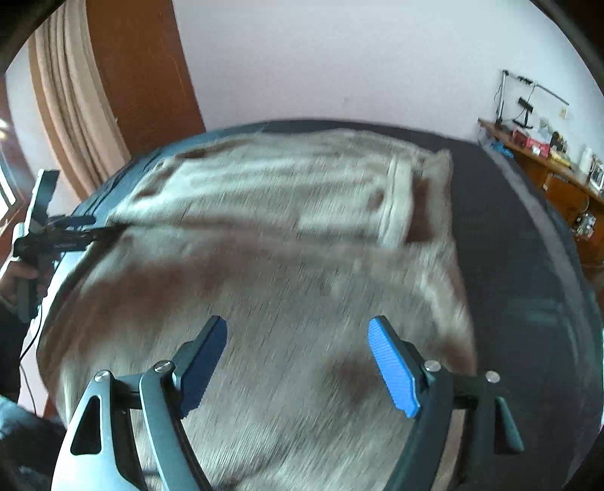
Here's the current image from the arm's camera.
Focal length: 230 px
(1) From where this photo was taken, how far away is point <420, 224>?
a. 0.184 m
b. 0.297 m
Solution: a.
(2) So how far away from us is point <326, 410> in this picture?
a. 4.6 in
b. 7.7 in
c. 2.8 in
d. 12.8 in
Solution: a.
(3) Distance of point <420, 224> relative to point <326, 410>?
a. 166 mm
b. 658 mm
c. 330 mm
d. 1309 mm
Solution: a.
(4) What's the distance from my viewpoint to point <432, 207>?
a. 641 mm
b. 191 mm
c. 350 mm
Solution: b.
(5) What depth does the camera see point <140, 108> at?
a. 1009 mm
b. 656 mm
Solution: a.
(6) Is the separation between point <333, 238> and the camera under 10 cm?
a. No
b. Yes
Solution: a.
